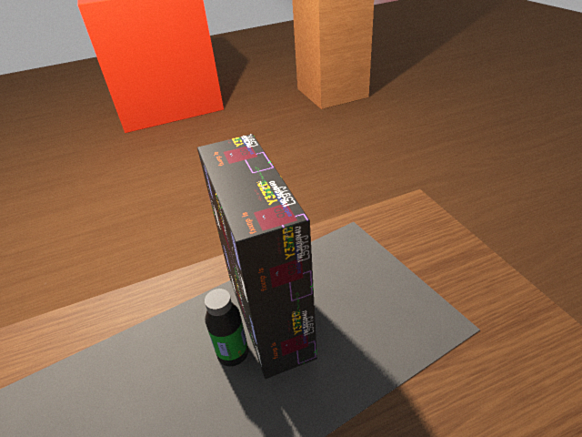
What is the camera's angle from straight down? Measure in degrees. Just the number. 50
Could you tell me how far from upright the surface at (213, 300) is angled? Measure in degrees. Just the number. 90
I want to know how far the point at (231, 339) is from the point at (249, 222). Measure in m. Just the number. 0.187
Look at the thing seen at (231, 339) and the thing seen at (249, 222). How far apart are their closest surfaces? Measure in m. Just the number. 0.007
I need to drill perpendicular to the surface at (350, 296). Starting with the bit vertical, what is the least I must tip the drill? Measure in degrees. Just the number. 0
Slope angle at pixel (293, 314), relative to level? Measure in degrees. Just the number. 90
